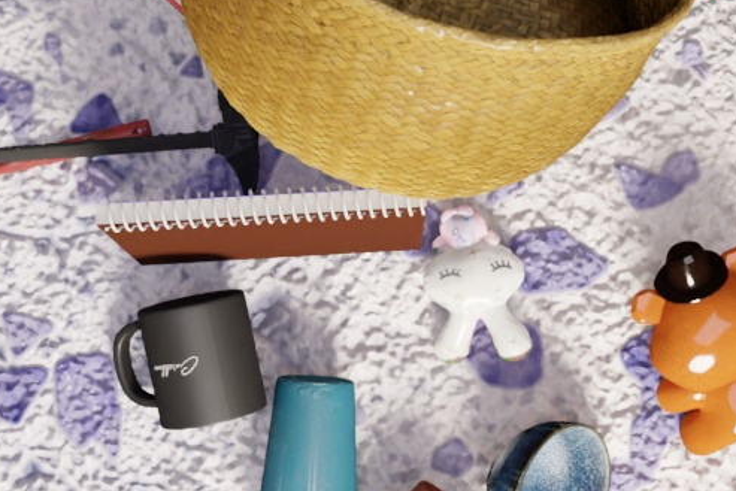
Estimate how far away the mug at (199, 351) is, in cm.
100.5
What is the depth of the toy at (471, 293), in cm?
102.9
